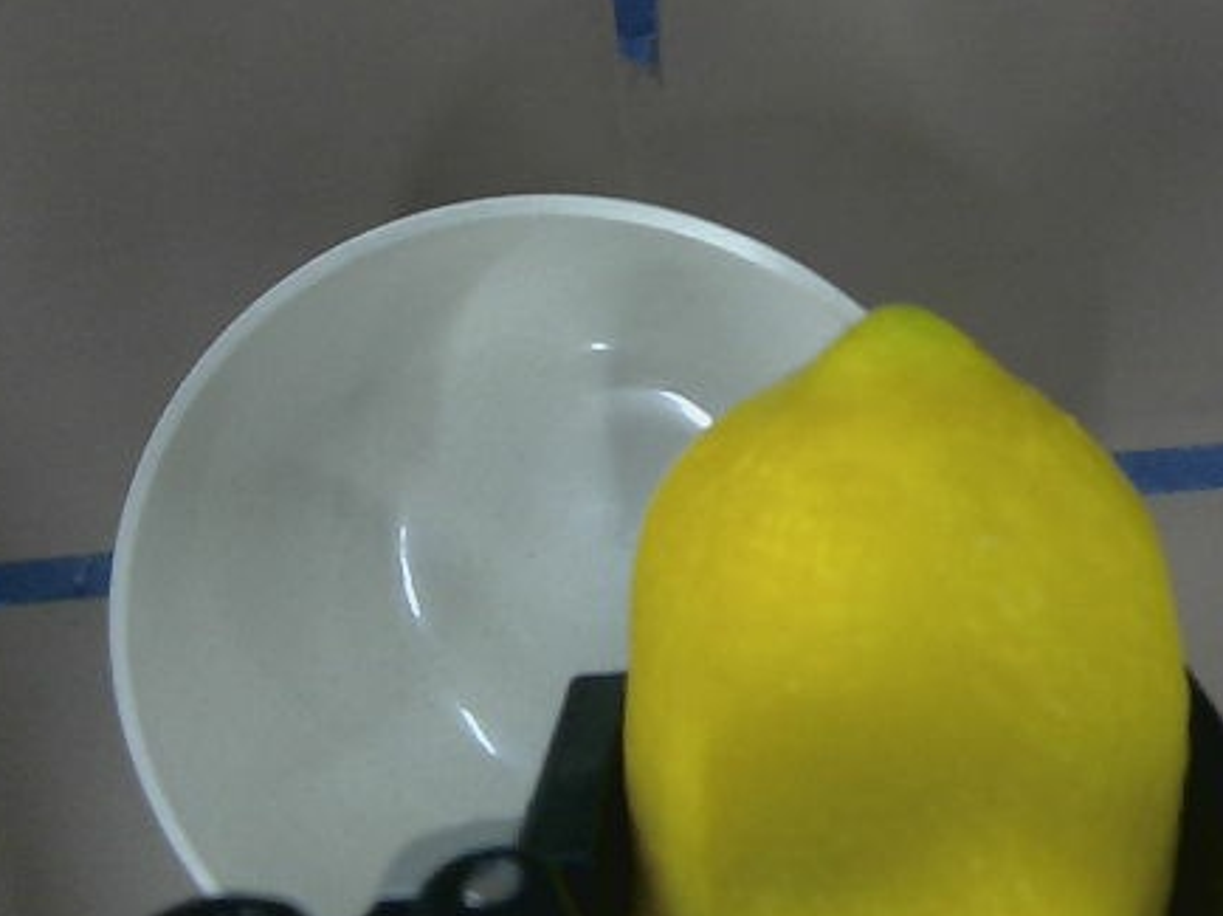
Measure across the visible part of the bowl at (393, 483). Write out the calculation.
Actual span ~ 13.6 cm
Edges: (181, 858), (617, 201)
Span in pixels = sqrt((617 - 181)**2 + (858 - 201)**2) = 789 px
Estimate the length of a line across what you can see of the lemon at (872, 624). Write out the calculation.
Actual span ~ 5.5 cm
Edges: (632, 624), (1176, 624)
Span in pixels = 1176 - 632 = 544 px
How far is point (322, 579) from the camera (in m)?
0.263
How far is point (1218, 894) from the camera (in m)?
0.121
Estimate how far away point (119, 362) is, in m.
0.286
